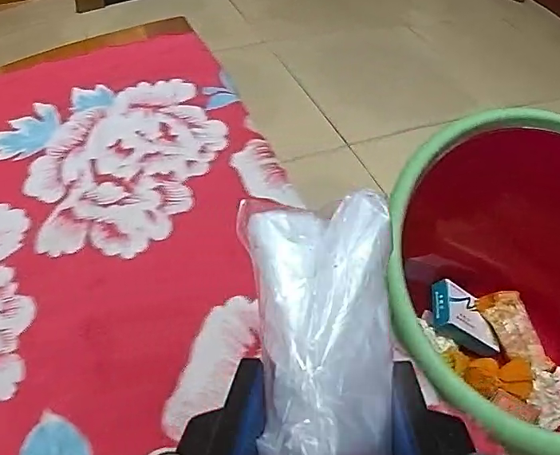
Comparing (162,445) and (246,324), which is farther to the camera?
(246,324)

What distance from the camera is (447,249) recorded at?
0.416 metres

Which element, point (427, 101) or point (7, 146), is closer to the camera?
point (7, 146)

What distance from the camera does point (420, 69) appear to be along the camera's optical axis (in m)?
1.341

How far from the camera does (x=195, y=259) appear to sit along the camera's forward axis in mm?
213

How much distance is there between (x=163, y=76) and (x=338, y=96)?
981mm

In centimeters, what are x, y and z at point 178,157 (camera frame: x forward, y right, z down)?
(25.4, -5.4, -3.7)

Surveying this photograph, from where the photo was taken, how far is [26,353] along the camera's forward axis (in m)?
0.179

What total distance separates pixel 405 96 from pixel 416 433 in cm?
126.0

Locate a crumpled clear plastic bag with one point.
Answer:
(323,326)

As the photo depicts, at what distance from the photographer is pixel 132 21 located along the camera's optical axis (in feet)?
4.746

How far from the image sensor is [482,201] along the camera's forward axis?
0.362 m

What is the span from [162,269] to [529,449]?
18.5 cm

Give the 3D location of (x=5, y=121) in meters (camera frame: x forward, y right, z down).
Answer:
(0.272, -0.176, -0.068)

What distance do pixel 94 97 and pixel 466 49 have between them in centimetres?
146.9

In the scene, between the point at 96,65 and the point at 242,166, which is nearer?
the point at 242,166

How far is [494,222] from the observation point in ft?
1.270

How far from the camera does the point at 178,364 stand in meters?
0.181
